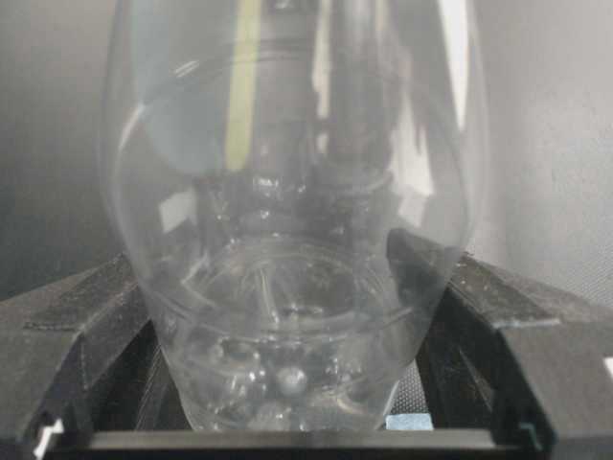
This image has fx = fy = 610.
Operator: So how far away from us is the spot at (568, 80) in this picture? Tell me briefly.
Robot: Approximately 16.8 centimeters.
Operator: 4 centimeters: is the spot at (545, 386) farther than that from the camera? True or false?
Robot: True
Operator: Hey, which is nearer the camera, the spot at (567, 44) or the spot at (587, 243)? Tell me briefly.
Robot: I'd say the spot at (587, 243).
Operator: How far from the camera would you say the spot at (598, 156) is? Tell me briefly.
Robot: Somewhere near 15.7 centimeters.
Operator: How distant is the spot at (545, 386) from the spot at (568, 80)? Tell me briefly.
Robot: Roughly 13.0 centimeters.
